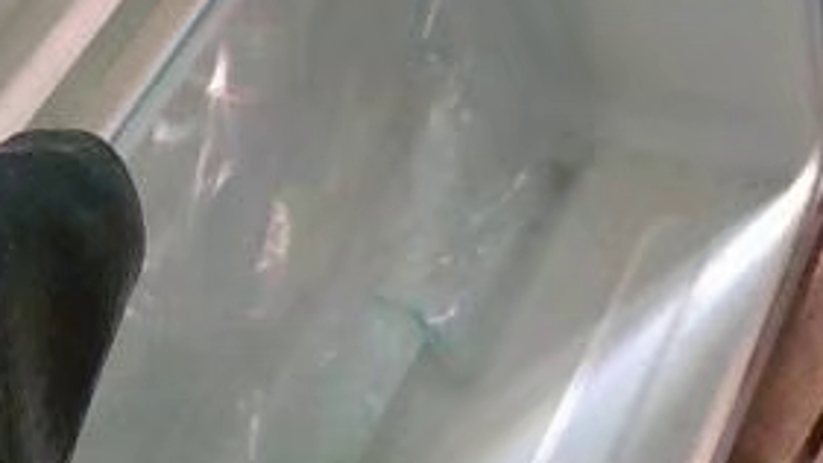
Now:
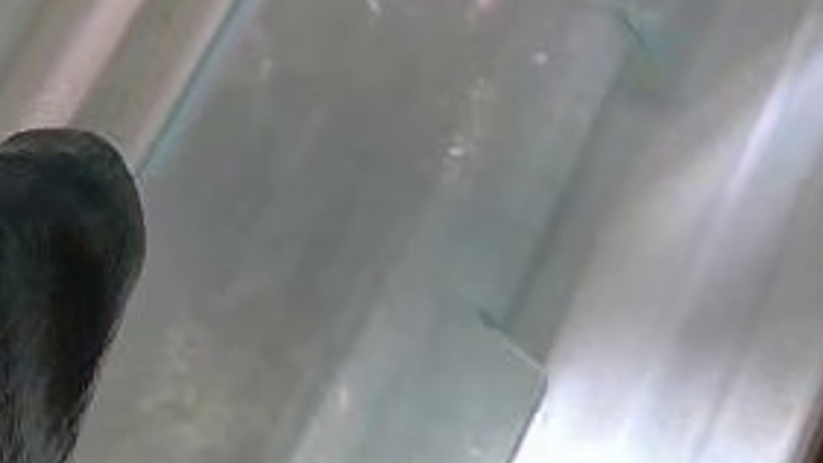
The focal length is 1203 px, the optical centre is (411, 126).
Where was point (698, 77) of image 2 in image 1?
[499, 366]
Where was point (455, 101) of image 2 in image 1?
[235, 401]
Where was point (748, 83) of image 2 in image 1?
[547, 376]
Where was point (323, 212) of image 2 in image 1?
out of view
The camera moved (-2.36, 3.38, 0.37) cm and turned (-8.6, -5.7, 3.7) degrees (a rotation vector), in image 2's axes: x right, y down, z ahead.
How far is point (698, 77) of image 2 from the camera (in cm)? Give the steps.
Same point in image 1: (499, 366)
Lens distortion: small
Corrected for the turn = (499, 366) rotated by (8.6, 5.7, -3.7) degrees = (628, 174)
Shift in y = 174 - 77 = 97 px
Pixels from centre = 174 - 126 = 48 px
Depth = (focal length · move down - pixels from centre · move ahead) / shift = (1203 · 3.38 - 48 · 0.37) / 97 = (4066.14 - 17.76) / 97 = 4048.38 / 97 = 41.7 cm
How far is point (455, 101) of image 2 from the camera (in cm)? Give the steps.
Same point in image 1: (235, 401)
Lens distortion: small
Corrected for the turn = (235, 401) rotated by (8.6, 5.7, -3.7) degrees = (370, 221)
Shift in y = 221 - 101 = 120 px
Pixels from centre = 221 - 126 = 95 px
Depth = (focal length · move down - pixels from centre · move ahead) / shift = (1203 · 3.38 - 95 · 0.37) / 120 = (4066.14 - 35.15) / 120 = 4030.99 / 120 = 33.6 cm
